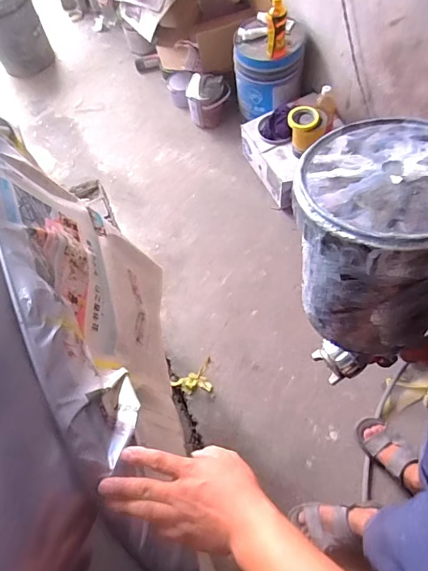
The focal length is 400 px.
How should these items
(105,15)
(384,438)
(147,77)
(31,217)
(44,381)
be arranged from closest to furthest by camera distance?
(44,381)
(31,217)
(384,438)
(147,77)
(105,15)

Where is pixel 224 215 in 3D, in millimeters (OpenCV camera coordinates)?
(41, -273, 1554)

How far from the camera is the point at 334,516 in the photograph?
1050 millimetres

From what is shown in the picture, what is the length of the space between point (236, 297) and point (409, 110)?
0.791m

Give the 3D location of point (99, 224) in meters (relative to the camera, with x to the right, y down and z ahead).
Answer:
(-0.238, -0.128, 0.837)

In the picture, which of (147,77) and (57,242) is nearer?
(57,242)

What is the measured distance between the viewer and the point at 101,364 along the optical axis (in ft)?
2.106

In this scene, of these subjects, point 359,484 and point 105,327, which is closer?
point 105,327

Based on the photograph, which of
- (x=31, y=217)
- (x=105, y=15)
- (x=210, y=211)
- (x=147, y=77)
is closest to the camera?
(x=31, y=217)

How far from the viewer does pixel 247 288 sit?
1429mm

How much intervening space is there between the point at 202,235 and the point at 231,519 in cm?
121.3

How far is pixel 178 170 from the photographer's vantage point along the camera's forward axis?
67.25 inches

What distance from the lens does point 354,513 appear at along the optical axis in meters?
1.024

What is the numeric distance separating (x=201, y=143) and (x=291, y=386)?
1.087m

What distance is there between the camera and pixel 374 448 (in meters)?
1.119

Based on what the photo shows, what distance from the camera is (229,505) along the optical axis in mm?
393

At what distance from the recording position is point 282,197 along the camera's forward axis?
150.6 cm

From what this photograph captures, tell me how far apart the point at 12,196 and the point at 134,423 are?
0.364 meters

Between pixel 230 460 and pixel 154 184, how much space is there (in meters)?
1.408

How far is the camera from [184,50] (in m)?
1.613

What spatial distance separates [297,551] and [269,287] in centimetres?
110.6

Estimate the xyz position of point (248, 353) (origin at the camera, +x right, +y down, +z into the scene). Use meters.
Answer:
(0.113, 0.218, 1.326)

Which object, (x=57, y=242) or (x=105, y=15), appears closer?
(x=57, y=242)
